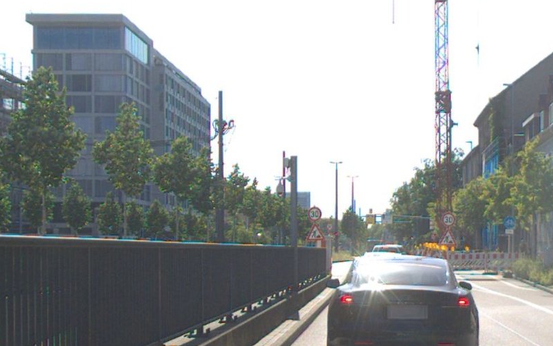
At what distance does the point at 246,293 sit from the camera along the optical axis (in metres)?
16.6

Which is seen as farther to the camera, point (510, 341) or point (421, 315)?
point (510, 341)

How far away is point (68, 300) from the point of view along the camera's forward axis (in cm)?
727

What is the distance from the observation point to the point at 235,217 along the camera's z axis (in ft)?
231

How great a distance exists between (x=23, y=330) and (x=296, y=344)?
11.6 metres

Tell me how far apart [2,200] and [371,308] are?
61.1 m

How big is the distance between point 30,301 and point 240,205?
64297mm

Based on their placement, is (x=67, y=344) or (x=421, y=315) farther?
(x=421, y=315)

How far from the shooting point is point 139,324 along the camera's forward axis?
31.1 feet

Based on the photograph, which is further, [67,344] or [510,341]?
[510,341]

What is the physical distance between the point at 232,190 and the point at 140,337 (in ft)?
201

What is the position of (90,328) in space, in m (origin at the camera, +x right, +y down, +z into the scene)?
(-1.27, 1.01, 7.83)

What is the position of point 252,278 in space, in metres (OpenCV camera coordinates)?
(-0.37, 1.56, 17.51)

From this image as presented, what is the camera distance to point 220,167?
60.9m

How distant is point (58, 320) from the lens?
277 inches

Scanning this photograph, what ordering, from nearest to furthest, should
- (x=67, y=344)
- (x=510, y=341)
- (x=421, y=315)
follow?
1. (x=67, y=344)
2. (x=421, y=315)
3. (x=510, y=341)

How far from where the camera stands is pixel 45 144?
98.3 feet

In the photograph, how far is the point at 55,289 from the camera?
7.03 m

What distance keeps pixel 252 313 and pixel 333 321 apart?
7338mm

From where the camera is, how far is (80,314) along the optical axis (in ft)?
24.9

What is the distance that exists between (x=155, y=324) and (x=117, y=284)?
4.86 feet

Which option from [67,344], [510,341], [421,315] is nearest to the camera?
[67,344]

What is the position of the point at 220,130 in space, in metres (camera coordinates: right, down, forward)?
(-3.15, -2.26, 65.44)
